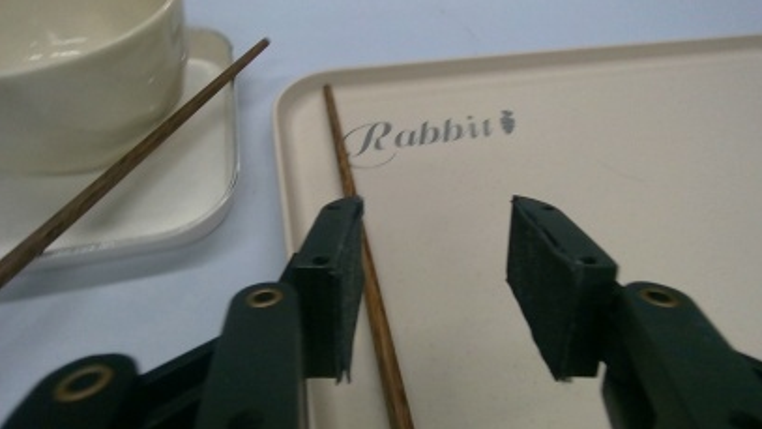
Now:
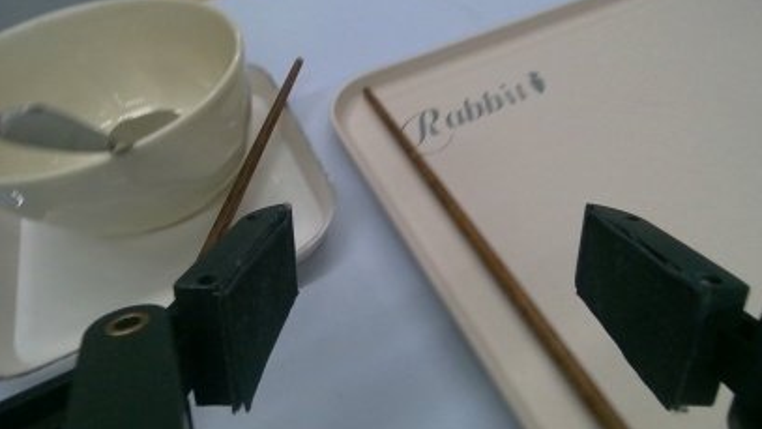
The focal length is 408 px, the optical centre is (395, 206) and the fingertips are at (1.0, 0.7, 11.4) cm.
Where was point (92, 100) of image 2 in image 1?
[24, 32]
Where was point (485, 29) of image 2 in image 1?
[474, 54]
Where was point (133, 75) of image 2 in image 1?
[86, 15]
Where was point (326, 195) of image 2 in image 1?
[230, 184]
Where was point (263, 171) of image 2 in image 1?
[183, 144]
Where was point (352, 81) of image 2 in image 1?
[314, 74]
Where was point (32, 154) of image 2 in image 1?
out of view
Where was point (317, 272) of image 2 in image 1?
[193, 261]
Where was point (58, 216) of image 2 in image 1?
out of view
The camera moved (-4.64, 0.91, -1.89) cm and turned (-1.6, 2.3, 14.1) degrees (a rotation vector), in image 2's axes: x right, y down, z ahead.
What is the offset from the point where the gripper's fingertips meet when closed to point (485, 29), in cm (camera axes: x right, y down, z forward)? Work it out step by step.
Match in image 1: (474, 54)
Lens distortion: small
With the camera's turn undone = (474, 54) rotated by (1.6, -2.3, -14.1) degrees = (417, 29)
Parallax in x = 417 - 485 = -68 px
Pixels from centre = 417 - 395 = 22 px
Depth = (focal length * move right - pixels from centre * move ahead) / parallax = (408 * (-4.64) - 22 * (-1.89)) / (-68) = (-1893.12 - (-41.58)) / (-68) = -1851.54 / (-68) = 27.2 cm
Right of the camera = (x - centre x) * depth / focal length = (485 - 395) * 27.2 / 408 = 6.0 cm
Down from the camera = (y - centre y) * depth / focal length = (29 - 206) * 27.2 / 408 = -11.8 cm
From the fingertips = (right, down, depth) - fingertips = (6.0, -11.8, 27.2) - (1.0, 0.7, 11.4) = (5.0, -12.5, 15.8) cm
Between the fingers? no
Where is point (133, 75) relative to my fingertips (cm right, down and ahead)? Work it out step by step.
Match in image 1: (86, 15)
Lens distortion: small
With the camera's turn undone = (86, 15) rotated by (1.6, -2.3, -14.1) degrees = (15, 82)
Parallax in x = 15 - 133 = -118 px
Pixels from centre = 15 - 395 = -380 px
Depth = (focal length * move right - pixels from centre * move ahead) / parallax = (408 * (-4.64) - (-380) * (-1.89)) / (-118) = (-1893.12 - 718.2) / (-118) = -2611.32 / (-118) = 22.1 cm
Right of the camera: about -14.4 cm
Down from the camera: about -7.1 cm
From the fingertips = (right, down, depth) - fingertips = (-14.4, -7.1, 22.1) - (1.0, 0.7, 11.4) = (-15.4, -7.8, 10.7) cm
Between the fingers? no
